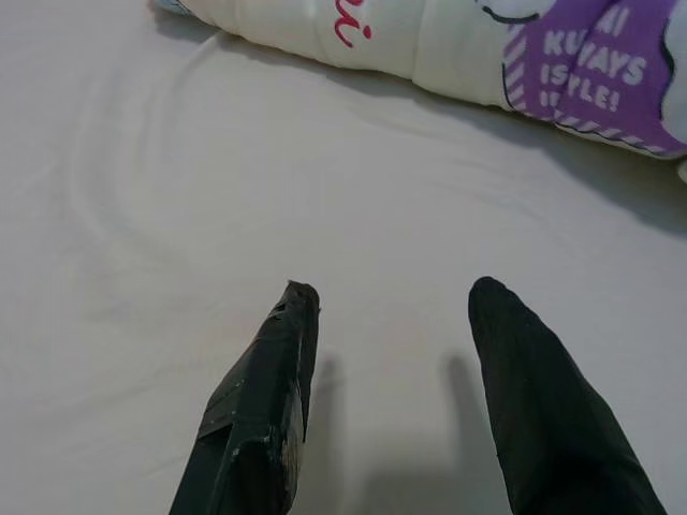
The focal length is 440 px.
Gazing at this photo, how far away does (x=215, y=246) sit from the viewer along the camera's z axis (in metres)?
0.226

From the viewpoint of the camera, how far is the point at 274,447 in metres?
0.063

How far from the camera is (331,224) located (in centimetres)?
22.5

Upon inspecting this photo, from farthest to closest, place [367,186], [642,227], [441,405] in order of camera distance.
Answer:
[367,186] > [642,227] > [441,405]

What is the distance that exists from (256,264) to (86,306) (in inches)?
3.35

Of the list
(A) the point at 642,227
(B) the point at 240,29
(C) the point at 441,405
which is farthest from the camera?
(B) the point at 240,29

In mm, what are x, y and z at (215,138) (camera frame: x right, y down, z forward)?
(-88, -78, 289)

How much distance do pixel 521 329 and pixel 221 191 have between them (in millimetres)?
208

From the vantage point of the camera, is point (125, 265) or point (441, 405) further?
point (125, 265)

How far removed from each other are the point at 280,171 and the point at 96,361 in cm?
13.7

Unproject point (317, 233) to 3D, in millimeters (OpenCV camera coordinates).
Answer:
(-15, -12, 222)

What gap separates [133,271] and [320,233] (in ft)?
0.319

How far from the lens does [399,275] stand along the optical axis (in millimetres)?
200

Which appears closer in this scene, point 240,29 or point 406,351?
point 406,351

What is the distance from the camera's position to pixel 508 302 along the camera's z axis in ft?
0.305

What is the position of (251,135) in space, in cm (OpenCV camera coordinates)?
(-6.3, -7.9, 28.5)

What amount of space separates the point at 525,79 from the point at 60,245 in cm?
26.0

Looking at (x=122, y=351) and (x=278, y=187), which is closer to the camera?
(x=122, y=351)

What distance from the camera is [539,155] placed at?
9.19 inches

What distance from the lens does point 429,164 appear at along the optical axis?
9.56 inches

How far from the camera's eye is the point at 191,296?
206 mm

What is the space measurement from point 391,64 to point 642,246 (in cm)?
16.7

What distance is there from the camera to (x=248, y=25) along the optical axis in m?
0.317
